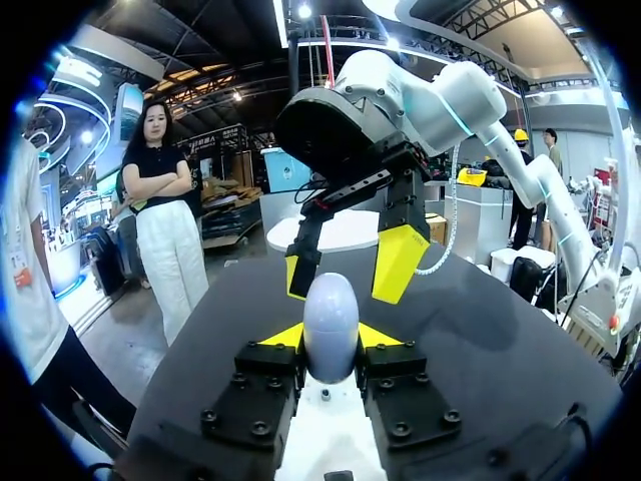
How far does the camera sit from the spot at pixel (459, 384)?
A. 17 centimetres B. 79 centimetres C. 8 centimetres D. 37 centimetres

A

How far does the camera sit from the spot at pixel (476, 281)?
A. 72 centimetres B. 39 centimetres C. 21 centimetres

B

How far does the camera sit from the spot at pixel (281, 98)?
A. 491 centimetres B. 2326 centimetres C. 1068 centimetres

A

